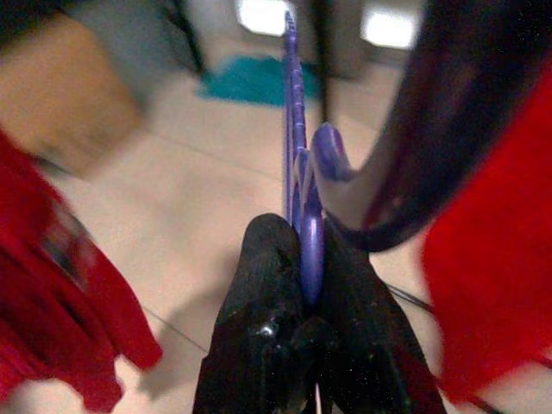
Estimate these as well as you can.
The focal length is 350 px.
Q1. Report the point-to-point distance between the point at (370, 323) and the point at (247, 295). (in cm) Leave out the unit.
A1. 2

Q2. Report the point-to-point distance between the point at (345, 333) and the point at (298, 256). (in cm) Leave out the unit.
A2. 2

Q3. Report the point-to-point distance between the point at (365, 191) and the point at (225, 335). (in cm) Leave out the unit.
A3. 4

Q4. If I'm looking through this camera, how far away is the point at (345, 333)? (in cm) Leave out the unit.
A4. 6

Q5. The point at (298, 256) — depth? (in cm) Leave out the unit.
A5. 7

Q6. what depth is the point at (247, 295) at
(in cm) Leave out the unit.
A6. 6

